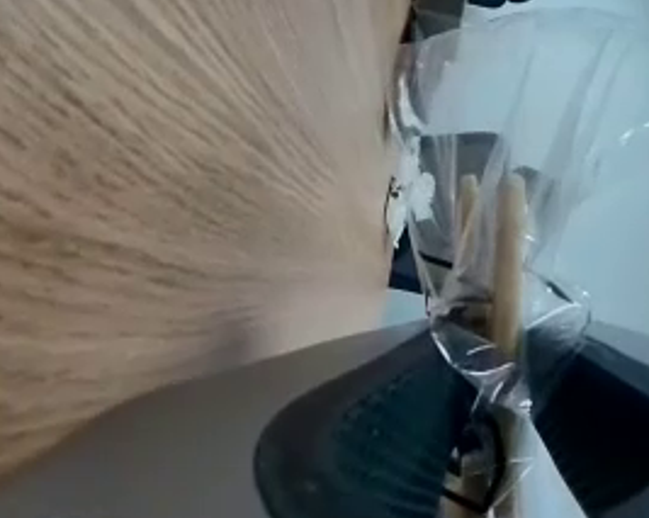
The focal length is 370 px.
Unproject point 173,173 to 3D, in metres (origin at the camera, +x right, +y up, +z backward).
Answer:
(-0.045, 0.022, -0.112)

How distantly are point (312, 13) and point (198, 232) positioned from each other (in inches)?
4.42

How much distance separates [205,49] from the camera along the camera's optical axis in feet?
0.342

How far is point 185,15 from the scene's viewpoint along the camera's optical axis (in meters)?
0.091

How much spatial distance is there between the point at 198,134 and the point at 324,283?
199mm

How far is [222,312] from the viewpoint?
0.522 ft

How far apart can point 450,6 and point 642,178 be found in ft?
5.246

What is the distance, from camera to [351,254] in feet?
1.257

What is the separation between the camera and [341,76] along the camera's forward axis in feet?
0.738

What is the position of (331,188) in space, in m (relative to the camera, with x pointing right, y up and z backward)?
(0.004, 0.049, -0.269)

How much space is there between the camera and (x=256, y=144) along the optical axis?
153 millimetres

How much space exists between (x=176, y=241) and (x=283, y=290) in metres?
0.104

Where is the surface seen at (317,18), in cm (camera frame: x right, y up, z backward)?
(-1.2, 11.5, -16.3)

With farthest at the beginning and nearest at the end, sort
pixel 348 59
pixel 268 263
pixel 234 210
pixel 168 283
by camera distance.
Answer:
1. pixel 348 59
2. pixel 268 263
3. pixel 234 210
4. pixel 168 283

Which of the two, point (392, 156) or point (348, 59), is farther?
point (392, 156)

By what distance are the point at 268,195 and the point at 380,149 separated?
270 mm

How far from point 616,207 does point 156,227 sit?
5.823 ft

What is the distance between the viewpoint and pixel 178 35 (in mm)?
93

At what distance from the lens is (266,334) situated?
0.209 m

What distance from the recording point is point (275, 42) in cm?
13.8

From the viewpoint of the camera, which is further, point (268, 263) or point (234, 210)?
point (268, 263)

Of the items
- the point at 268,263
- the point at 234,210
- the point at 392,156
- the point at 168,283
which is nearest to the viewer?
the point at 168,283
